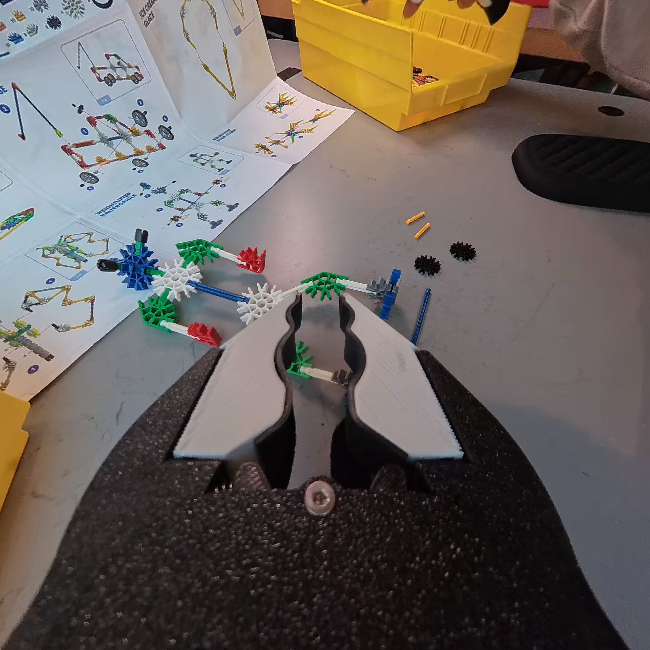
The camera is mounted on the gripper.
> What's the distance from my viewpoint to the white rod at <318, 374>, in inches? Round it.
7 inches
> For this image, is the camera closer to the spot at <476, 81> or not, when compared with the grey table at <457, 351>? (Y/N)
N
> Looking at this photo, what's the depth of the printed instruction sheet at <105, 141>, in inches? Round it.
12 inches
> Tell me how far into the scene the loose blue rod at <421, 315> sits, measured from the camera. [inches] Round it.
9 inches
